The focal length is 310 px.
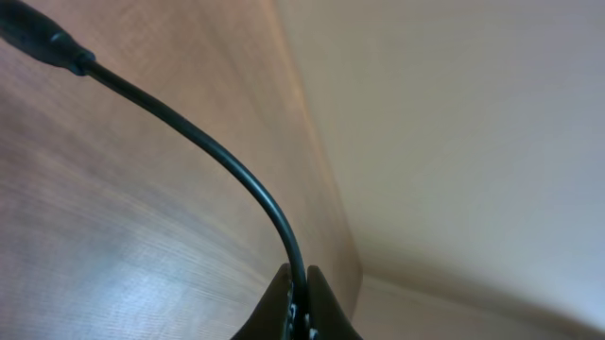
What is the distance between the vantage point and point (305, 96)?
0.430 meters

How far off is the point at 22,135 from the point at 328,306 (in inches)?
6.71

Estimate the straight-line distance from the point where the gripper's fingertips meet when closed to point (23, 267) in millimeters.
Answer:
156

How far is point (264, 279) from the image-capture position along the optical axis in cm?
40.6

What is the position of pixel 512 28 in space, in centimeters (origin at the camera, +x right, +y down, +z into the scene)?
(18.2, -12.4, 26.4)

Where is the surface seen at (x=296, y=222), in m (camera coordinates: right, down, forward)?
(-0.011, 0.078, 0.471)

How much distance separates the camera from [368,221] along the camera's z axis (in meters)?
0.712

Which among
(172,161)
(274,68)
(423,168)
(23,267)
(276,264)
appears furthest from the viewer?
(423,168)

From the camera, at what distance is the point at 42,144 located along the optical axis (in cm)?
15.5

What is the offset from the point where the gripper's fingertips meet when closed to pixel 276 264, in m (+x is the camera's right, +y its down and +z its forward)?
(-0.037, 0.098, 0.337)

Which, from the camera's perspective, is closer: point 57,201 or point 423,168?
point 57,201

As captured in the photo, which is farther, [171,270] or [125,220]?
[171,270]

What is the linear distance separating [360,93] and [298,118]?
0.294ft

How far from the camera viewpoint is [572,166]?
0.365 meters

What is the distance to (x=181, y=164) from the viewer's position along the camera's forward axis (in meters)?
0.243

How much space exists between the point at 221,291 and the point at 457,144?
342mm

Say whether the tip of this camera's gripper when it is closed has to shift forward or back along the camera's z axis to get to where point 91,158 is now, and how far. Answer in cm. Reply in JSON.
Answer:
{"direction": "forward", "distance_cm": 8.3}

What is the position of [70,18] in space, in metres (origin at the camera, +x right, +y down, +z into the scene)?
(-0.121, -0.080, 0.158)

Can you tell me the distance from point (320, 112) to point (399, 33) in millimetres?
169

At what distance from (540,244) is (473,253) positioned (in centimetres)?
14.3

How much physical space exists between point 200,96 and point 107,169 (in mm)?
94

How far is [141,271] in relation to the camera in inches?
8.82

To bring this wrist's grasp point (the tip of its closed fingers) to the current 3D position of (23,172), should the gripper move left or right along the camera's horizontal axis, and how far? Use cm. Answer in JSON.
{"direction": "left", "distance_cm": 13.8}

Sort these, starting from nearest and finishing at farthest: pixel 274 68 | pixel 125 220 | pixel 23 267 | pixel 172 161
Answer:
pixel 23 267 < pixel 125 220 < pixel 172 161 < pixel 274 68

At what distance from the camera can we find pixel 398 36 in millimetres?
308

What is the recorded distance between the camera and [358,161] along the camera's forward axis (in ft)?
1.705

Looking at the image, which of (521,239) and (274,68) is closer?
(274,68)
